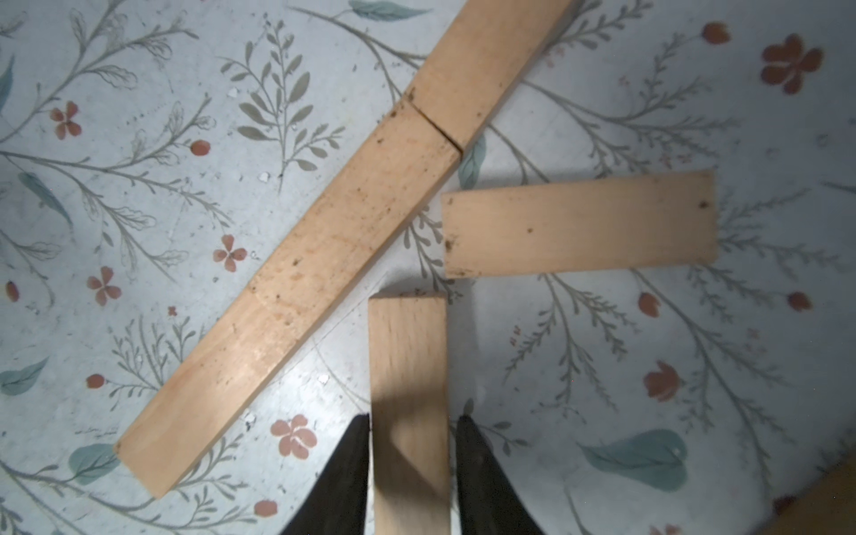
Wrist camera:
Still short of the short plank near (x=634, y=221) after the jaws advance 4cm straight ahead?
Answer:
No.
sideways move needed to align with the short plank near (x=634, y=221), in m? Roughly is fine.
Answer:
About 0.06m right.
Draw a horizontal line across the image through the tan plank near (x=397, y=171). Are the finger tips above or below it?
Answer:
The finger tips appear below the tan plank near (x=397, y=171) in the image.
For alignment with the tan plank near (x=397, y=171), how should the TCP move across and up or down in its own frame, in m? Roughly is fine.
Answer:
Go 0.01m left and 0.07m up.
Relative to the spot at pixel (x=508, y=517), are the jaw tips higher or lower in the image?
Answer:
In the image, the jaw tips appear higher than the spot at pixel (x=508, y=517).
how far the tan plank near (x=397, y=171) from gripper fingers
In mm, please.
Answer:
It measures 77mm.
